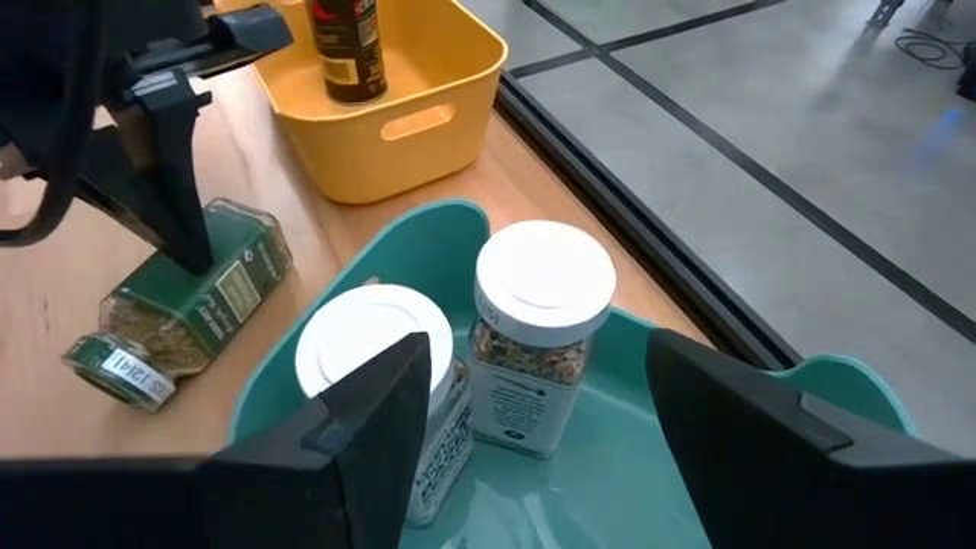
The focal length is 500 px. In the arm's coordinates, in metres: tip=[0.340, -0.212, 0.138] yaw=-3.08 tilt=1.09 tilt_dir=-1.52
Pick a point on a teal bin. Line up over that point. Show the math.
Teal bin: at (622, 465)
Going straight down, the gripper lands at: (500, 527)
Error right in the picture: about 0.058 m
Error up in the picture: about 0.027 m
Picture right, in the arm's axes = (cos(yaw), sin(yaw)) = (cos(-3.08), sin(-3.08)) = (-0.998, -0.062)
Picture up, in the arm's axes = (-sin(yaw), cos(yaw)) = (0.062, -0.998)
Move = error right * picture right + error up * picture up = 0.058 * (-0.998, -0.062) + 0.027 * (0.062, -0.998) = (-0.056, -0.031) m
Goal = tip + move = (0.340, -0.212) + (-0.056, -0.031) = (0.284, -0.243) m
Distance to move = sqrt((-0.056)^2 + (-0.031)^2) = 0.064 m
Lined up to begin with (within 0.02 m)? 0.064 >= 0.02, so no
